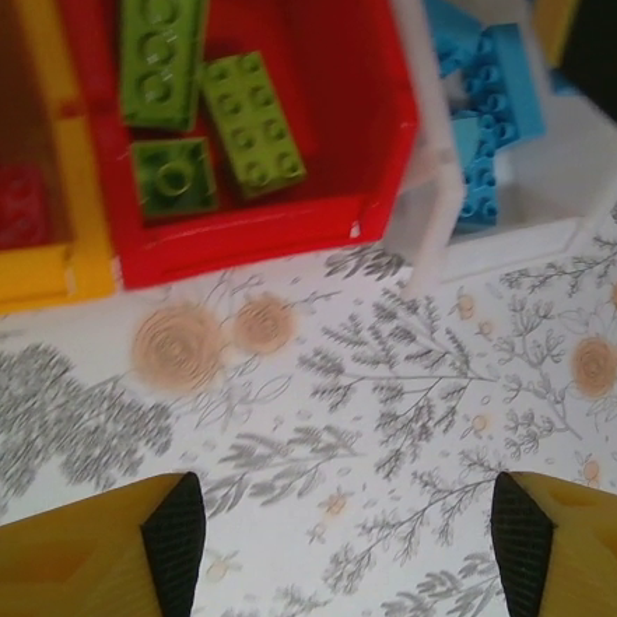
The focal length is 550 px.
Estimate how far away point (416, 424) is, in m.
0.297
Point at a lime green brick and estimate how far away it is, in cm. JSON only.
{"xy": [172, 168], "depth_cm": 23.0}
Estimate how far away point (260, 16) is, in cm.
26.9
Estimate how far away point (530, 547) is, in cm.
7.6
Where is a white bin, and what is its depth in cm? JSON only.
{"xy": [561, 179], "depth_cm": 30.2}
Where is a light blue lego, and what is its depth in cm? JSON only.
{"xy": [455, 28], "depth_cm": 28.1}
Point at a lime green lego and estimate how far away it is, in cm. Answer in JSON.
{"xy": [162, 17], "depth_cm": 22.0}
